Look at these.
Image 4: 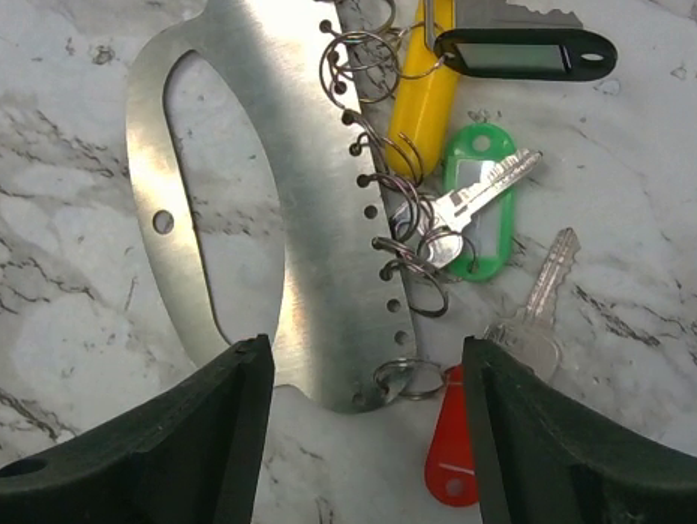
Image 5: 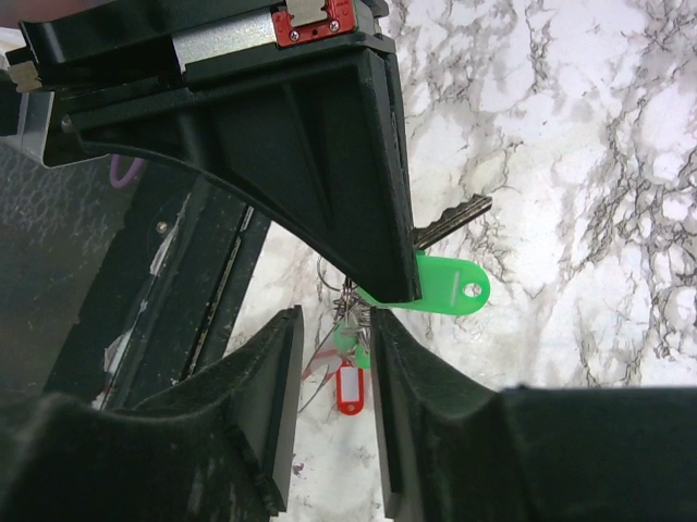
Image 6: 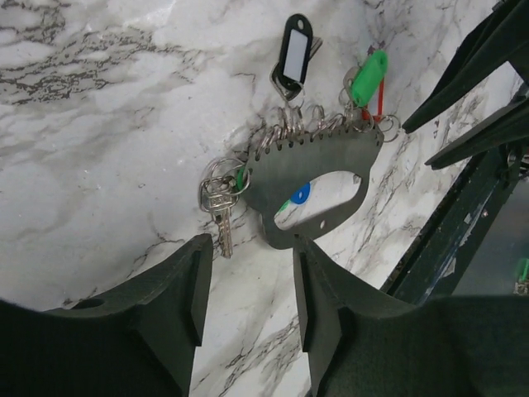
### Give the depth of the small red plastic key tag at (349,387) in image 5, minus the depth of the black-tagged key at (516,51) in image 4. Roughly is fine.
0.20 m

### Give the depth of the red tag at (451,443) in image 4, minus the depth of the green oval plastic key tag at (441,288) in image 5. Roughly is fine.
0.03 m

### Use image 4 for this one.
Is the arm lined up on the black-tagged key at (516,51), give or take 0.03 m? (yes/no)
no

